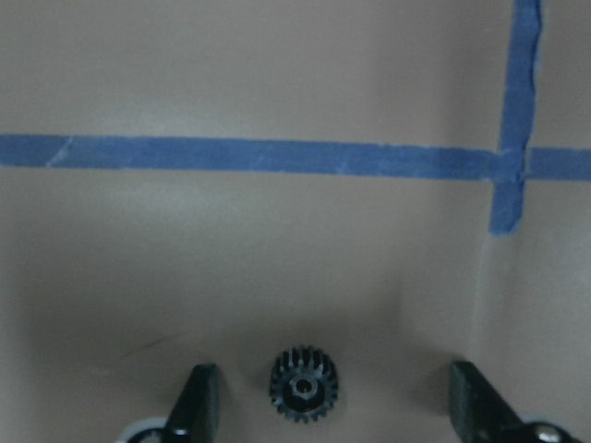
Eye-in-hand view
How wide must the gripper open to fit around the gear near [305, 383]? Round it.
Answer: 2 cm
